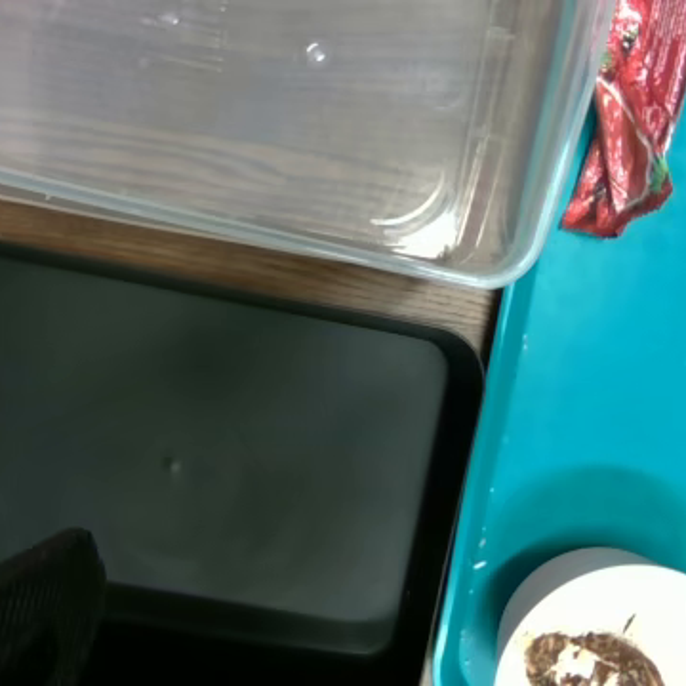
how far forward must the claw go to be level with the black tray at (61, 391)
Give it in cm. Number only. -> 18.7
Relative to where the hand is now, is the black tray left or right? -> left
